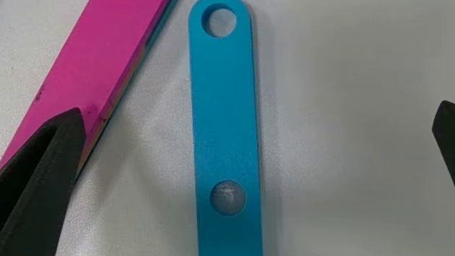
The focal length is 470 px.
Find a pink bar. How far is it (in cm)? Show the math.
Location: (98, 59)
Opposite edges: (68, 38), (132, 72)
Size in the image = √((132 − 68)² + (72 − 38)²) = 72 px
True size ≈ 2.0 cm
Distance from the camera = focal length × true size ÷ size in the image = 470 × 2.0 ÷ 72 = 13.1 cm
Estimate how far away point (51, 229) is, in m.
0.10
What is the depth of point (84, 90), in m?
0.13
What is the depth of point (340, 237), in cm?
13.4
